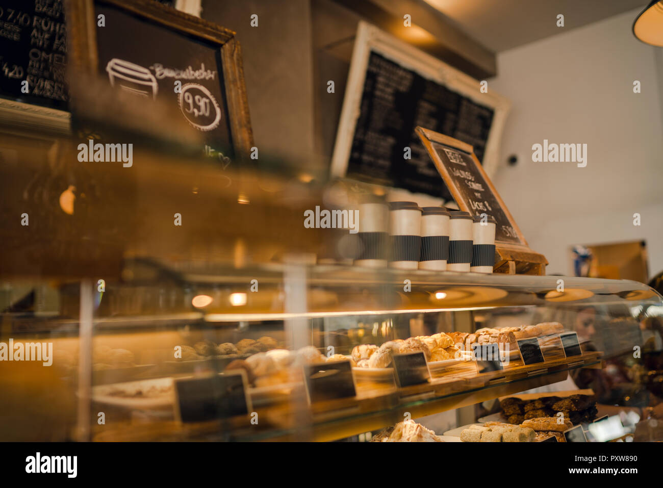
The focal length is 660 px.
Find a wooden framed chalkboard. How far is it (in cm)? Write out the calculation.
Location: (406, 106)
Edge pixels: (343, 101), (501, 132)
Apparent size = √((501 − 343)² + (132 − 101)²) = 161 px
Physical size ≈ 82.6 cm
Distance = focal length × physical size ÷ apparent size = 660 × 82.6 ÷ 161 = 338.6 cm
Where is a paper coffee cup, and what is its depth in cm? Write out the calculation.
Location: (373, 233)
Edge pixels: (372, 267), (373, 198)
Apparent size = √((373 − 372)² + (267 − 198)²) = 69 px
Physical size ≈ 12.9 cm
Distance = focal length × physical size ÷ apparent size = 660 × 12.9 ÷ 69 = 123.4 cm
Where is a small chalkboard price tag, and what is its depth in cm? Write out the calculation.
Location: (211, 397)
Edge pixels: (175, 402), (247, 391)
Apparent size = √((247 − 175)² + (402 − 391)²) = 73 px
Physical size ≈ 10.0 cm
Distance = focal length × physical size ÷ apparent size = 660 × 10.0 ÷ 73 = 90.4 cm
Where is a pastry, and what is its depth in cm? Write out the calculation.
Location: (412, 433)
Edge pixels: (392, 432), (443, 441)
Apparent size = √((443 − 392)² + (441 − 432)²) = 52 px
Physical size ≈ 9.7 cm
Distance = focal length × physical size ÷ apparent size = 660 × 9.7 ÷ 52 = 123.1 cm
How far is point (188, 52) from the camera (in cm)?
170.7
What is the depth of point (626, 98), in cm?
360.8
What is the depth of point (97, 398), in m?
0.876
